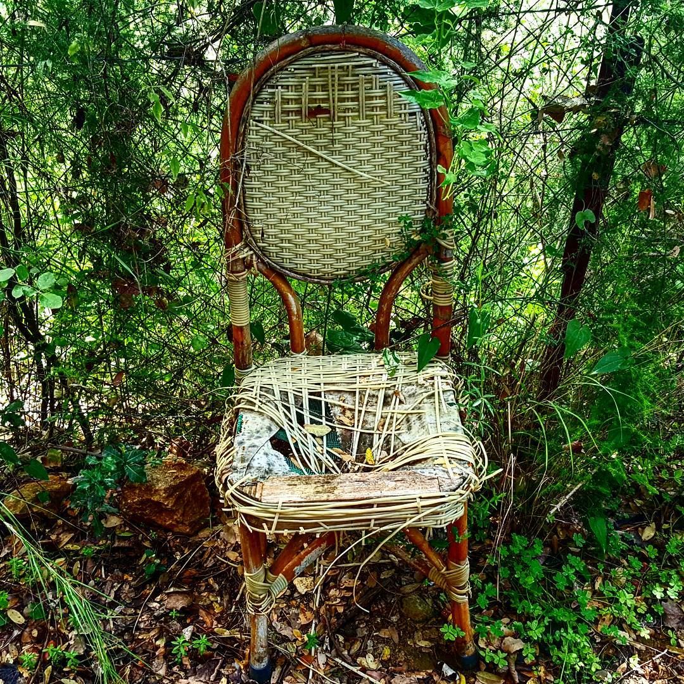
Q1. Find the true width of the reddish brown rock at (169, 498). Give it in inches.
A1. 6.7 in

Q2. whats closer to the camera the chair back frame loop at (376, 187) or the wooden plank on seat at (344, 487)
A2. The wooden plank on seat

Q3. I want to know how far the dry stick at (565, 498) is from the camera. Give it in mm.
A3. 1655 mm

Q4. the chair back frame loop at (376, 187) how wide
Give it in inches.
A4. 14.4 in

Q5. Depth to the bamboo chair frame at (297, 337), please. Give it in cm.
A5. 163.9 cm

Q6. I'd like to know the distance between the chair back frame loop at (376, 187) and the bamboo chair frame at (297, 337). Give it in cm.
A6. 29.7 cm

